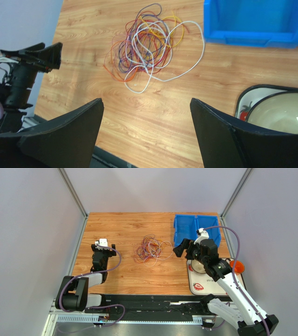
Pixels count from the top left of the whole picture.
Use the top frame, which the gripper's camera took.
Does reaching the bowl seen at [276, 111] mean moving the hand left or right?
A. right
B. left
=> A
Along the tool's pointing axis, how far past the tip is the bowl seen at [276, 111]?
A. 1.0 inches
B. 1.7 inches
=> B
